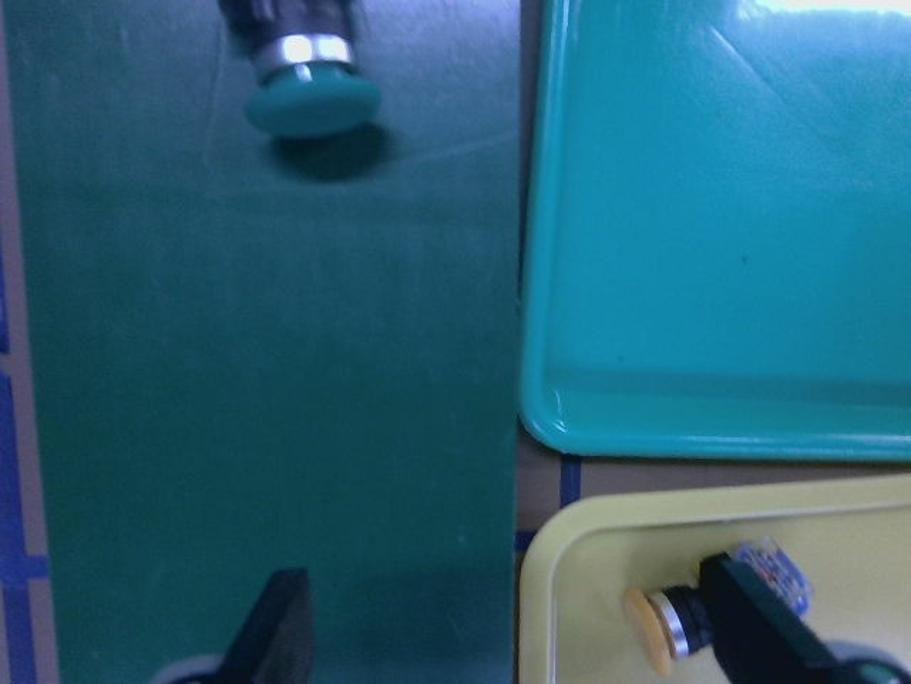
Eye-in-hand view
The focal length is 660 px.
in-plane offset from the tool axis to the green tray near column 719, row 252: Right 10.7 cm / up 8.6 cm.
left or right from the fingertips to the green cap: Left.
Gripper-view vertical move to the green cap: Up.
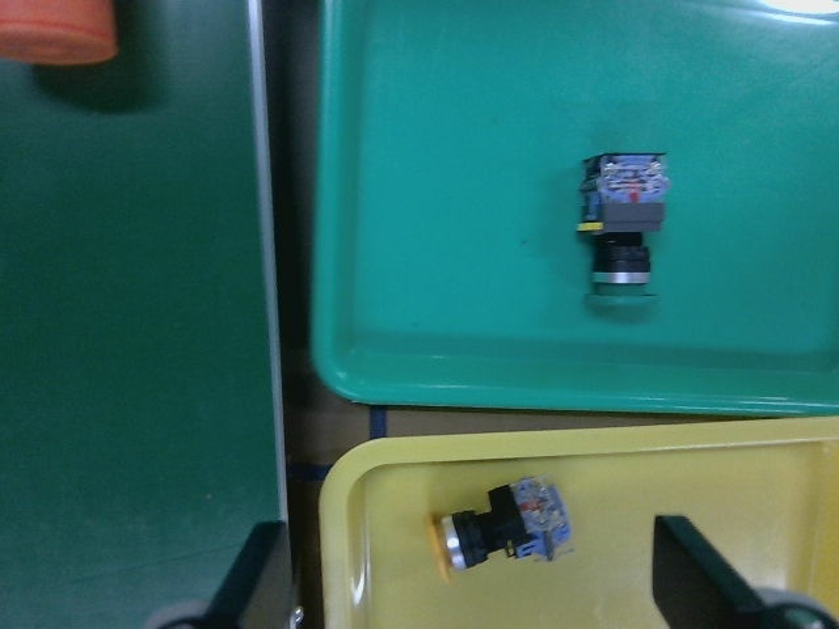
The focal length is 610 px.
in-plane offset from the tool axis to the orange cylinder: Left 14.5 cm / up 15.2 cm.
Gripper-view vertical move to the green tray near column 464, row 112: Up.
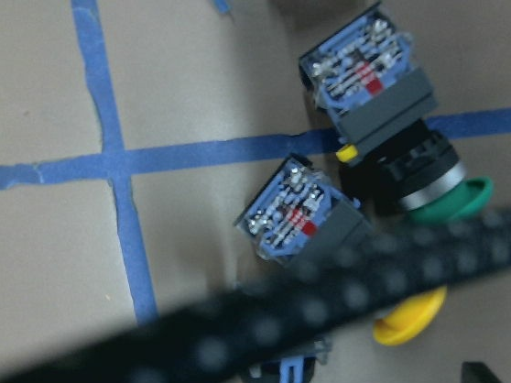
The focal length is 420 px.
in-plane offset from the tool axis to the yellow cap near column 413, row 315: Right 3.0 cm / up 2.5 cm.
